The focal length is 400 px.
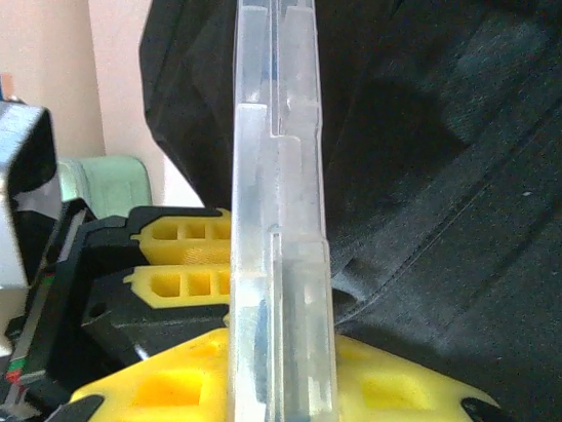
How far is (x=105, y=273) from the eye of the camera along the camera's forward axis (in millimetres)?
162

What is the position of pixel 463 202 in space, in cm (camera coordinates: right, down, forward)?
(6.8, -0.3, 15.1)

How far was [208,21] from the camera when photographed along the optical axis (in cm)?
24.2

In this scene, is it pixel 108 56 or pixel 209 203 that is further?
pixel 108 56

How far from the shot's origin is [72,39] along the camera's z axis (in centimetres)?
64.2

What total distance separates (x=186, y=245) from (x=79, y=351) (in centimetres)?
5.3

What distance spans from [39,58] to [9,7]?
76mm

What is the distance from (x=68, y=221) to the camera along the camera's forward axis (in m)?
0.18

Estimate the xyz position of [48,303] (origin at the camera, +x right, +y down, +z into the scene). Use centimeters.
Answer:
(-8.0, 3.2, 13.7)

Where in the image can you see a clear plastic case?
(278,166)

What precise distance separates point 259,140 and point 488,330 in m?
0.13

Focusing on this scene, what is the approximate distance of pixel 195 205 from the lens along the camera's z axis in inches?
17.54

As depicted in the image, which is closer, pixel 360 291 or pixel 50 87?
pixel 360 291

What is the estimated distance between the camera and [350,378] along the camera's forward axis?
0.07 metres

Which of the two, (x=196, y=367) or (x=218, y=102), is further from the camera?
(x=218, y=102)

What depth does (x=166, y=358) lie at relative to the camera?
7.7 cm

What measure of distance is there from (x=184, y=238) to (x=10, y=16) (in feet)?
2.08

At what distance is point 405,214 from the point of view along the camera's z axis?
16.8cm
